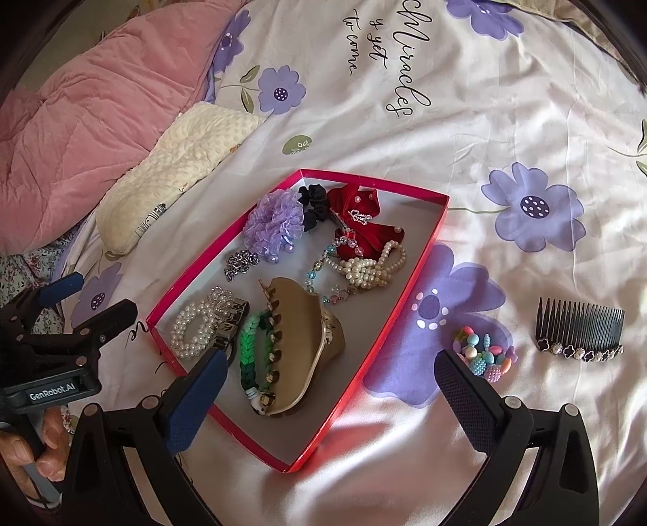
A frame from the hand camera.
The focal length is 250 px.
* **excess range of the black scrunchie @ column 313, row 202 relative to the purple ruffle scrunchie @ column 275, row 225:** 4.4 cm
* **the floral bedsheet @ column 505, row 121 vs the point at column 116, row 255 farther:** the point at column 116, row 255
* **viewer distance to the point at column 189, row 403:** 7.0 cm
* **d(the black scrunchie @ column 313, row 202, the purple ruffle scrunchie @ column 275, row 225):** 6.7 cm
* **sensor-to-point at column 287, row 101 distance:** 46.8 cm
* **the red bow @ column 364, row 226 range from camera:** 24.5 cm
